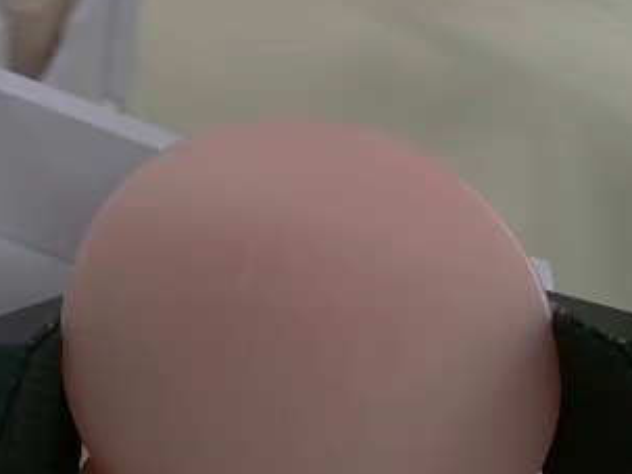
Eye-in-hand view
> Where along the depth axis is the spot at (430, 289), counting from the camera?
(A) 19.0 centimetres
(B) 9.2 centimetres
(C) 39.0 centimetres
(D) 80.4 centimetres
B
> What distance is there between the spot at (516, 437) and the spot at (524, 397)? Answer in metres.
0.004 metres
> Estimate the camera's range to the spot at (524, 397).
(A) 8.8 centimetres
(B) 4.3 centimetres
A
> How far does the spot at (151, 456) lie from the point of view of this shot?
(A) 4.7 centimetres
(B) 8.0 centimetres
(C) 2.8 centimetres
B
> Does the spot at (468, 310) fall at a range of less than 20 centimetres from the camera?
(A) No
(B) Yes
B
